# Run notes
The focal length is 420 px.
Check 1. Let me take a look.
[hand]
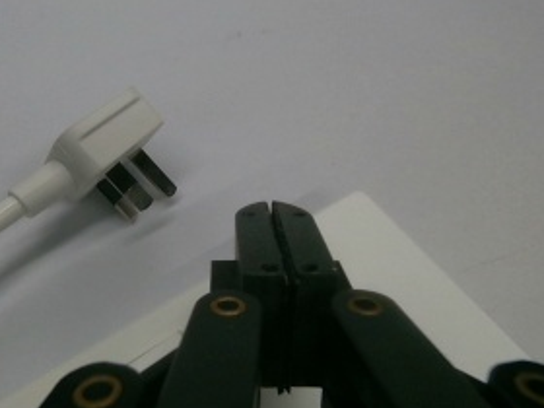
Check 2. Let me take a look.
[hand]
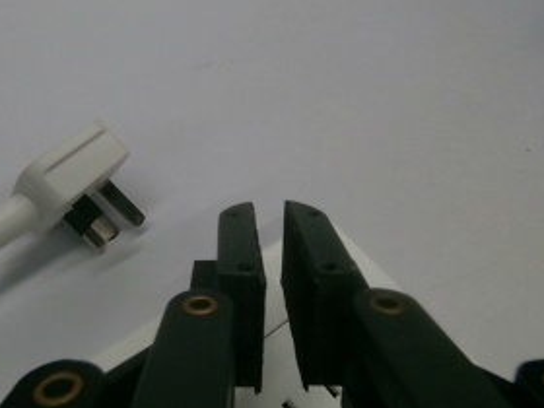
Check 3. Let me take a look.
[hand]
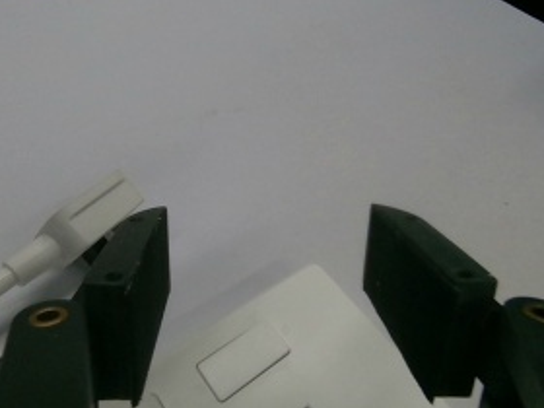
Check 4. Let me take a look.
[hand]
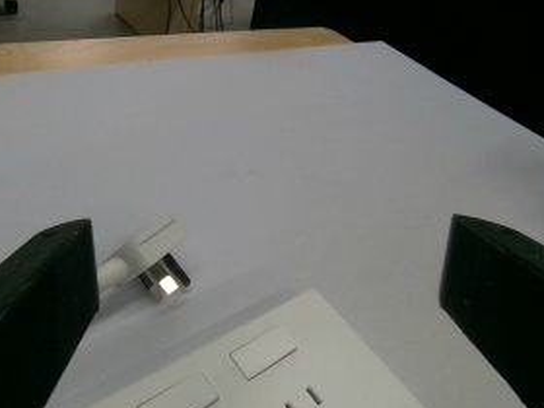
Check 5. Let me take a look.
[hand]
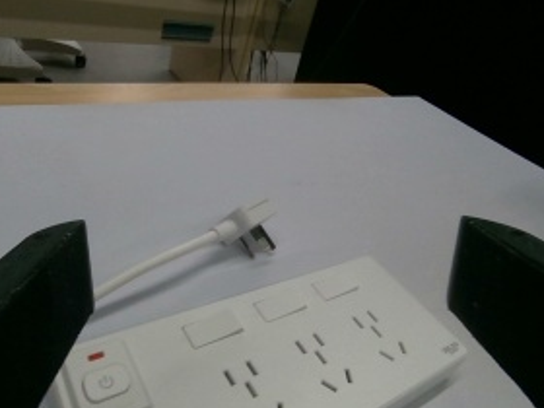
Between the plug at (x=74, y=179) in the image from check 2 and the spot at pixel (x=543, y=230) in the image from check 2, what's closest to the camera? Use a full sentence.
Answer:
Checking the plug at (x=74, y=179) in the image from check 2 against the spot at pixel (x=543, y=230) in the image from check 2, the one with less depth is the plug at (x=74, y=179) in the image from check 2.
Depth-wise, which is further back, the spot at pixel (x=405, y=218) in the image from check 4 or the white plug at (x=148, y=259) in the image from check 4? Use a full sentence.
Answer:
Comparing how far the spot at pixel (x=405, y=218) in the image from check 4 and the white plug at (x=148, y=259) in the image from check 4 are from the camera, the farther is the spot at pixel (x=405, y=218) in the image from check 4.
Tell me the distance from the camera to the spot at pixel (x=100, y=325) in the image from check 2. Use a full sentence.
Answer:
The distance from the camera to the spot at pixel (x=100, y=325) in the image from check 2 comes out to 12.9 centimetres.
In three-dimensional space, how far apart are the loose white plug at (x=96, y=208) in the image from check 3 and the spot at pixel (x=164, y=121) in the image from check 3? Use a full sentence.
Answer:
The straight-line distance between the loose white plug at (x=96, y=208) in the image from check 3 and the spot at pixel (x=164, y=121) in the image from check 3 is 10.0 centimetres.
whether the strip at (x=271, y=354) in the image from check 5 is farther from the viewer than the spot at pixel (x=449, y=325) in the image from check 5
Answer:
No
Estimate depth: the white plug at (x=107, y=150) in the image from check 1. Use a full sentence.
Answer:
Looking through the camera, the white plug at (x=107, y=150) in the image from check 1 is about 12.3 centimetres away.
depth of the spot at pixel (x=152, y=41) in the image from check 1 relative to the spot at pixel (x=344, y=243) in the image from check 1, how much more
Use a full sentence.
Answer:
Subtracting the depth of the spot at pixel (x=344, y=243) in the image from check 1 from that of the spot at pixel (x=152, y=41) in the image from check 1 gives 7.2 centimetres.
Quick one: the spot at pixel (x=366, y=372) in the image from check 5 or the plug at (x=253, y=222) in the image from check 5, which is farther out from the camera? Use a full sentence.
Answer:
Depth comparison of the plug at (x=253, y=222) in the image from check 5 and the spot at pixel (x=366, y=372) in the image from check 5: the farther is the plug at (x=253, y=222) in the image from check 5.
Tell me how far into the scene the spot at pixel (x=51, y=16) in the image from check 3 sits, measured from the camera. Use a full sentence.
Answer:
From the lens, the spot at pixel (x=51, y=16) in the image from check 3 is about 27.0 centimetres away.
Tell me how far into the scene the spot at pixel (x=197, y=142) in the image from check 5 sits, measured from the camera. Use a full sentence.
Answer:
From the look of it, the spot at pixel (x=197, y=142) in the image from check 5 is 40.7 centimetres from the camera.
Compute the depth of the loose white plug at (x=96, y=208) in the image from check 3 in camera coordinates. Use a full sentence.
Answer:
The loose white plug at (x=96, y=208) in the image from check 3 sits 14.1 centimetres from the camera.
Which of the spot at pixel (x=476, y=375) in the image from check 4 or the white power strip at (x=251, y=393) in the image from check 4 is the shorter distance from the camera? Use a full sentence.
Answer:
In the depth comparison of the spot at pixel (x=476, y=375) in the image from check 4 and the white power strip at (x=251, y=393) in the image from check 4, the closer one is the white power strip at (x=251, y=393) in the image from check 4.
